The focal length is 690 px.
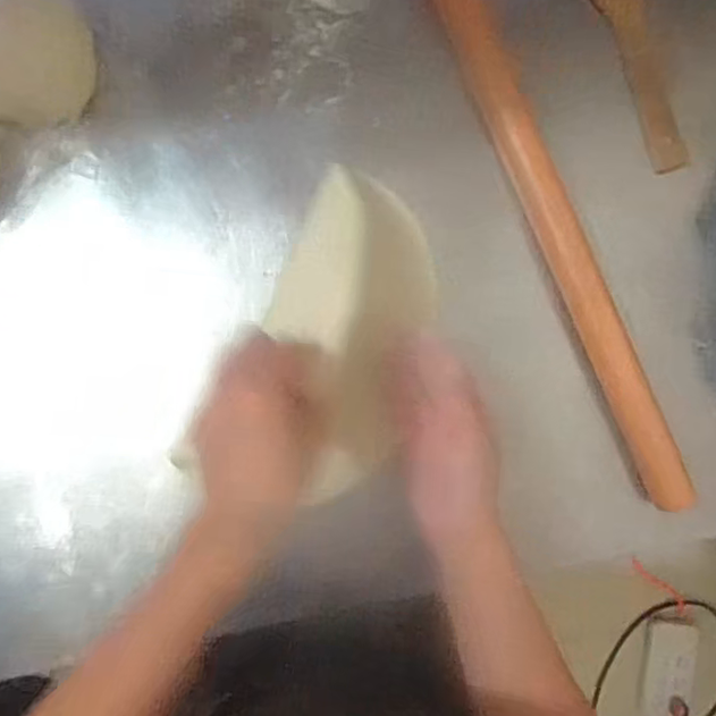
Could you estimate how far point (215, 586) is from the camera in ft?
1.21

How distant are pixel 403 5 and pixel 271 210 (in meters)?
0.20

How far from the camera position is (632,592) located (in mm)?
1322

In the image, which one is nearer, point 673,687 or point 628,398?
point 628,398

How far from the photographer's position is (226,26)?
56.8 centimetres

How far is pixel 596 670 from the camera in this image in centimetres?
131.0

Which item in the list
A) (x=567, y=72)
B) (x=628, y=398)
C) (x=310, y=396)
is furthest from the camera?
(x=567, y=72)

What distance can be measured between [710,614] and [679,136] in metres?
1.10

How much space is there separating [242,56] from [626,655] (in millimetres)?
1270

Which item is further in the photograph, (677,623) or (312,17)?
(677,623)

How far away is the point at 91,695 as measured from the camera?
0.35m

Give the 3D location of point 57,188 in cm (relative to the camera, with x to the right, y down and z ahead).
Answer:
(-24.6, -13.8, 56.4)

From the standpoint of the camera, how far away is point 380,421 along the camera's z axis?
0.52 metres

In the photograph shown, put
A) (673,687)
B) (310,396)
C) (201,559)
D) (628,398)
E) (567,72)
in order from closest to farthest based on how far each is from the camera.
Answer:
(201,559) → (310,396) → (628,398) → (567,72) → (673,687)

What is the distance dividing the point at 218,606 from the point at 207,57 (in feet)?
1.42

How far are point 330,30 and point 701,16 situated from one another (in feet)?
0.98

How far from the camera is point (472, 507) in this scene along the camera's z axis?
1.461ft

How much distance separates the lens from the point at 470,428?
1.542 feet

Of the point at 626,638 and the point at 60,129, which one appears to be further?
the point at 626,638

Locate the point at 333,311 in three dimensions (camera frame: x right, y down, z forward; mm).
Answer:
(-17, -32, 480)

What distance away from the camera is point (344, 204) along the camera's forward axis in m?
0.52

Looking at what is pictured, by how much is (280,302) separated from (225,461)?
18.0 cm

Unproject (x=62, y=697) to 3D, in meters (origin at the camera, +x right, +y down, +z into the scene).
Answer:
(-0.153, 0.175, 0.354)
